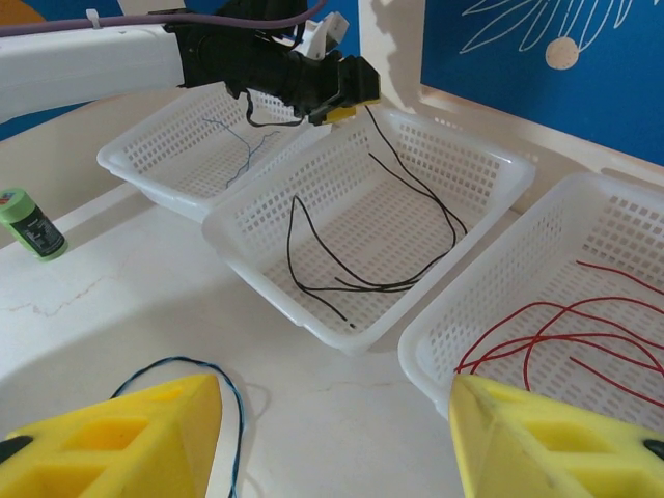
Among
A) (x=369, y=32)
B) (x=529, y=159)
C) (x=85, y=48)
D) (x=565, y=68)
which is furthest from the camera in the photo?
(x=369, y=32)

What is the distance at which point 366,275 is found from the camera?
0.532m

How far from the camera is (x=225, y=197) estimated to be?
0.516 metres

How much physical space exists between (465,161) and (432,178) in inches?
2.51

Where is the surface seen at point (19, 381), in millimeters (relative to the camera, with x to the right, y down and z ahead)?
(-373, 159, 485)

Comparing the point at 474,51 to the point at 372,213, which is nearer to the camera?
the point at 474,51

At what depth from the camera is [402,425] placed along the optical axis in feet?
1.334

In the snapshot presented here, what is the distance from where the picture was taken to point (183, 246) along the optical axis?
61.1 cm

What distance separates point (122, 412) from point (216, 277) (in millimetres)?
504

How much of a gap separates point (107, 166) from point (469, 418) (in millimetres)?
636

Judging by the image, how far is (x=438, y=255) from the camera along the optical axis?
54.1 centimetres

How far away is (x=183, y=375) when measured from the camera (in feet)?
1.536

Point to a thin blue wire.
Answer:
[250, 154]

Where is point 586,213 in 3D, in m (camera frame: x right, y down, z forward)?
(0.305, -0.043, 0.481)

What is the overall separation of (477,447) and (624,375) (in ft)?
1.439

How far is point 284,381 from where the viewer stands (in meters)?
0.451

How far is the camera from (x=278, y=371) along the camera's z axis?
45.9cm

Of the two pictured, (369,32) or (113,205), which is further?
(113,205)

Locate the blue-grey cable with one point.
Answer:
(241, 417)
